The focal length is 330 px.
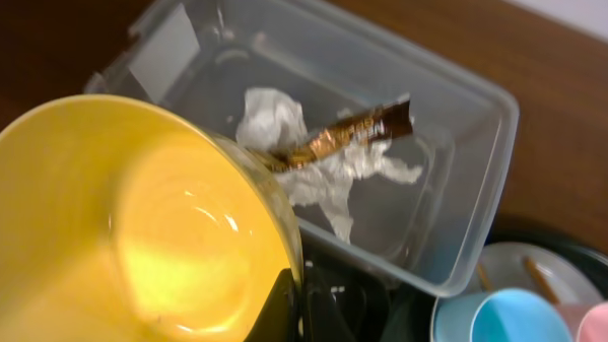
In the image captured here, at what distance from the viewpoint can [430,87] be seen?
1.027 feet

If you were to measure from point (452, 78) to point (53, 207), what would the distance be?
0.298 meters

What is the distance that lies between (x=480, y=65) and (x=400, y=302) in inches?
12.55

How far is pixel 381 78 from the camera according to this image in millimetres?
341

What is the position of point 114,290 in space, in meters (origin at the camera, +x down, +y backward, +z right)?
(0.052, -0.141, -0.082)

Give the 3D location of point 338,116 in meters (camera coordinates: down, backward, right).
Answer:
(-0.063, -0.376, 0.039)

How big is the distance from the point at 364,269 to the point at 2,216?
266mm

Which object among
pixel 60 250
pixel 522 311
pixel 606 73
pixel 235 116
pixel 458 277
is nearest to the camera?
pixel 60 250

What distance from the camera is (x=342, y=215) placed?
0.287 m

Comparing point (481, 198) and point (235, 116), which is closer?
point (481, 198)

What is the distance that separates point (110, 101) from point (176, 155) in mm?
34

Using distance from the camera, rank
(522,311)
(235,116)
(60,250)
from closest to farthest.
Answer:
(60,250), (522,311), (235,116)

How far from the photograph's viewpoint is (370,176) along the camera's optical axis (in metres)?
0.359

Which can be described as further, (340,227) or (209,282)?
(340,227)

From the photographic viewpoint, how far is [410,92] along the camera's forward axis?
33.4cm

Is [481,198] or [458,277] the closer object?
[458,277]

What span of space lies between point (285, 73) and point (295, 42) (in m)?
0.042

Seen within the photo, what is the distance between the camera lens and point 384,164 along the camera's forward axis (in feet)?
1.072

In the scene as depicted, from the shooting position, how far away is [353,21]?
29.6cm

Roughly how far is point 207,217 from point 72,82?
0.337m

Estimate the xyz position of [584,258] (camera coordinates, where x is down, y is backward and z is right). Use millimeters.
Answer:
(91, -342, 293)

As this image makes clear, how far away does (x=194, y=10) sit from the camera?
319 mm

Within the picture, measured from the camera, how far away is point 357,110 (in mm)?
380
